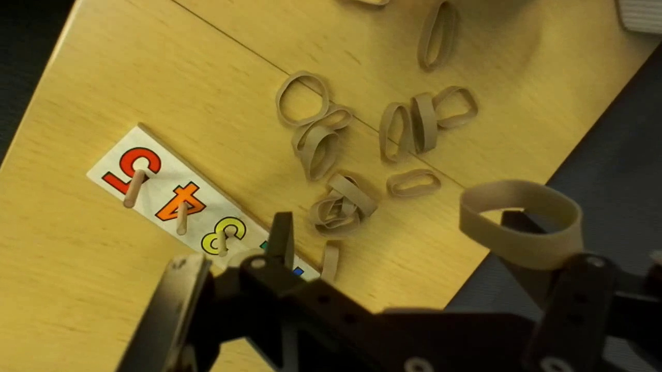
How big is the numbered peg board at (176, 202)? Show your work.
True span ≈ 12.9 cm
Edge pixels: (112, 148), (237, 253)
Span in the image = sqrt((237 - 112)^2 + (253 - 148)^2) = 163 px
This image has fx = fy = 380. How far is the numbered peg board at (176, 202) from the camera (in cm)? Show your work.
Distance = focal length * true span / span in the image = 380 * 12.9 / 163 = 30.1 cm
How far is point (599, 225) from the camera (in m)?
0.418
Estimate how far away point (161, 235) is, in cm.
32.0
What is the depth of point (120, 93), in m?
0.267
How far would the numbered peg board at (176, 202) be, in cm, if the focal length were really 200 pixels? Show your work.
Distance = focal length * true span / span in the image = 200 * 12.9 / 163 = 15.8 cm
